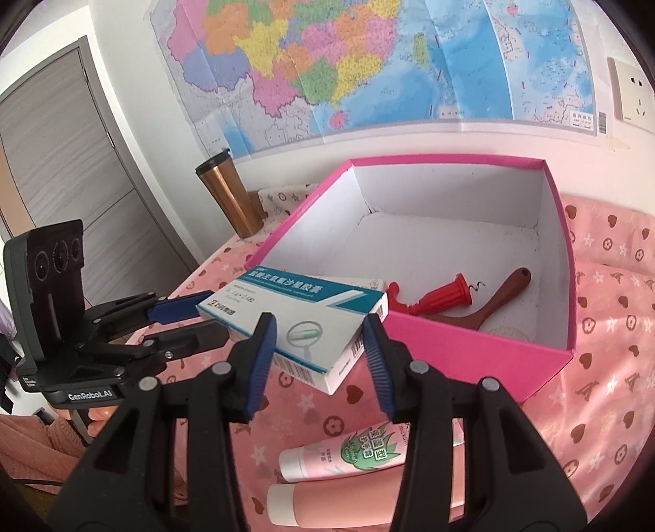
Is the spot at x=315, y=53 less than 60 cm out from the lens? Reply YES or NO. YES.
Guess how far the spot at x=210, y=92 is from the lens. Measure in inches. Approx. 19.4 in.
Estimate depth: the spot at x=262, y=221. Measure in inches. Approx. 22.8 in.
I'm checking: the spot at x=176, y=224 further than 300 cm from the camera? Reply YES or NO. NO.
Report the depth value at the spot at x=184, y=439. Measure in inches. Approx. 8.4 in.
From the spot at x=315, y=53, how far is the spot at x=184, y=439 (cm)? Approx. 57.4 cm.
